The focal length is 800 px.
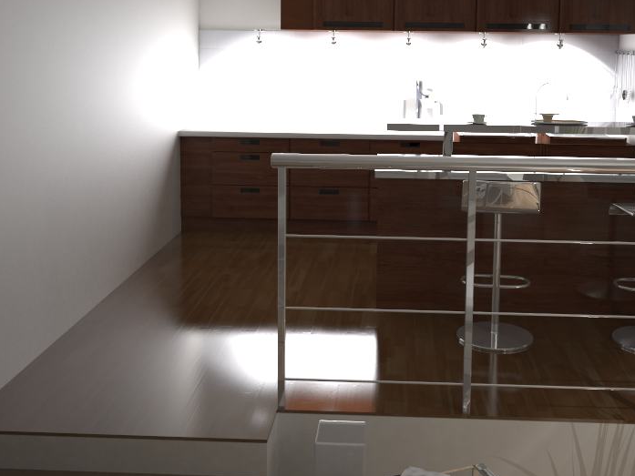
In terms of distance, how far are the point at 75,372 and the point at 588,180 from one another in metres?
2.77

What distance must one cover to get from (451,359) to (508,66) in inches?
133

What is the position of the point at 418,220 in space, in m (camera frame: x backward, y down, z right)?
(-4.45, -0.10, 0.56)

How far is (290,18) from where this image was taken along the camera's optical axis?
5909 millimetres

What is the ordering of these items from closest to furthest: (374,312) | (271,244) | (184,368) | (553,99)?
(184,368) → (374,312) → (271,244) → (553,99)

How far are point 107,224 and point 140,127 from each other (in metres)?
0.81

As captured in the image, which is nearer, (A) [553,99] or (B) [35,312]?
(B) [35,312]

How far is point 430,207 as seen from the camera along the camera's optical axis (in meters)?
4.43

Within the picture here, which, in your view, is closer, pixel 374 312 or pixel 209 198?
pixel 374 312

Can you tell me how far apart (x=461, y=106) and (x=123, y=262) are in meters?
3.07

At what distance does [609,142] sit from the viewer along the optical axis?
594cm

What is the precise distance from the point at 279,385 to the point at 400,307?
136 cm

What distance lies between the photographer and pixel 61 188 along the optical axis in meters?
4.08

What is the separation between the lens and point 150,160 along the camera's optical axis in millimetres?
5510

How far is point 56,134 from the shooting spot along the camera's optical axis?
13.0ft

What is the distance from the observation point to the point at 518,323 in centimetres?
434

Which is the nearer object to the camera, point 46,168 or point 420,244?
point 46,168

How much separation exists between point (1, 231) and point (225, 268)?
2.04 m

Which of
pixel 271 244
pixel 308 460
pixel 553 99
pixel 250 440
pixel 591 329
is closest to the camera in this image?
pixel 250 440

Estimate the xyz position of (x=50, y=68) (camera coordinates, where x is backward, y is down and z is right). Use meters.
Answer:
(-3.85, -0.82, -1.29)

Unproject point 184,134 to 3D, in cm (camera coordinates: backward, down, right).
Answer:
(-615, -80, -102)

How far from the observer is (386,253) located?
4513 mm

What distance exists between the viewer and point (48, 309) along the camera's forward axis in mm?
4040
